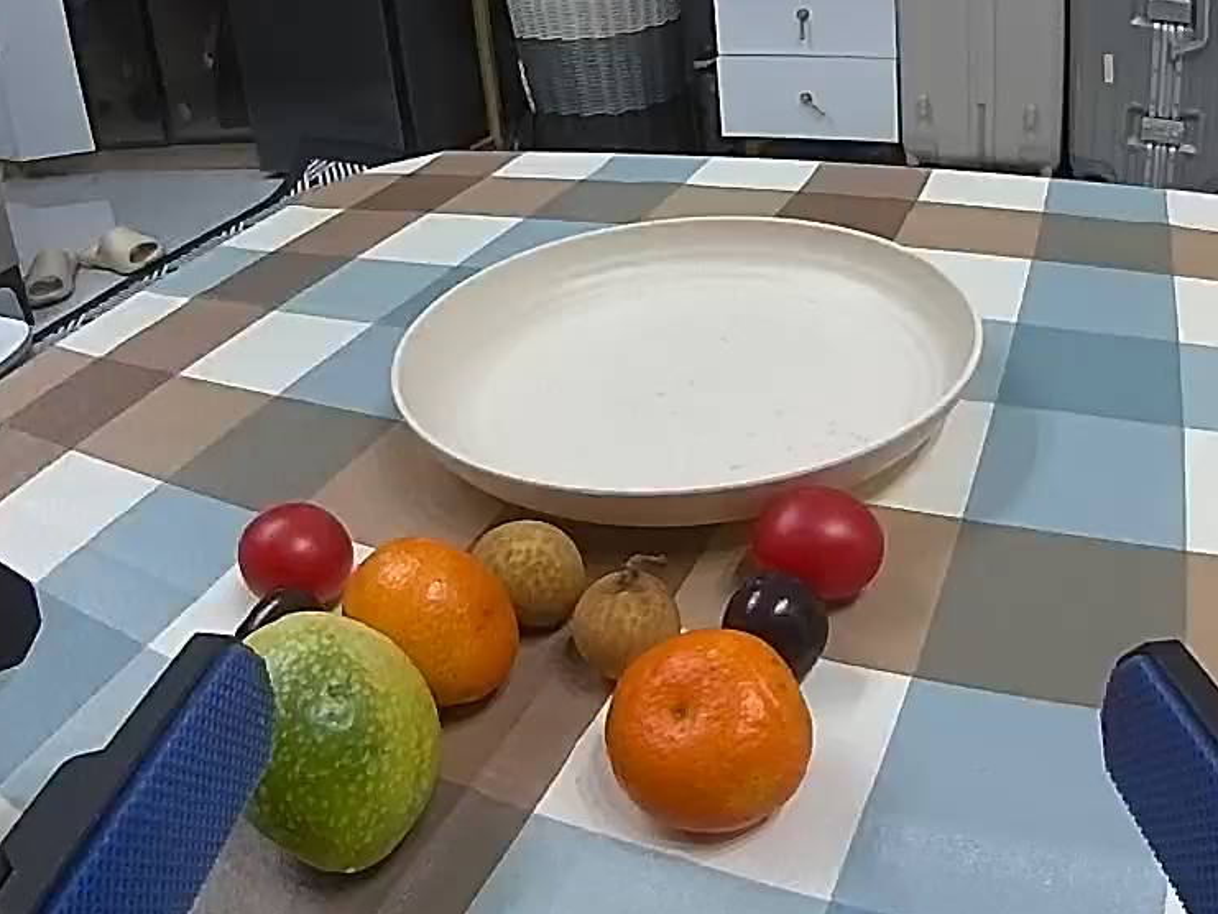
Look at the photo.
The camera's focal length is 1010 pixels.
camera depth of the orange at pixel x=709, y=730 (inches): 7
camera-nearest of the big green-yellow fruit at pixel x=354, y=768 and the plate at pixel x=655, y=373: big green-yellow fruit
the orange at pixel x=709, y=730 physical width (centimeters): 4
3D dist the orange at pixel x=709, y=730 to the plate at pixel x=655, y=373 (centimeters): 20
